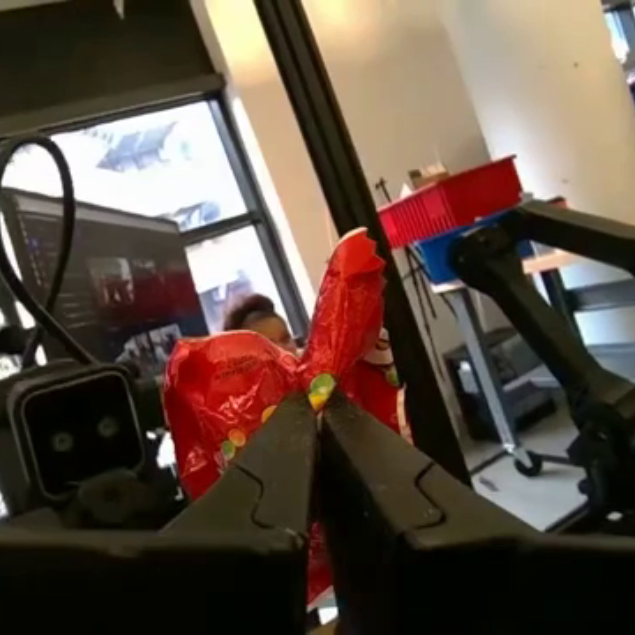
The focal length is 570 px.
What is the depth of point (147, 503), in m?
0.218
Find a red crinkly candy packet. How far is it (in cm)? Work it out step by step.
Location: (231, 373)
Edges: (164, 401), (382, 329)
Apparent size = √((382 - 164)² + (401 - 329)²) = 230 px
Real size ≈ 5.0 cm
Depth = focal length × real size / apparent size = 570 × 5.0 / 230 = 12.4 cm
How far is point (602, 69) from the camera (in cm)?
268.2
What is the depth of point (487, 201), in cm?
231.8
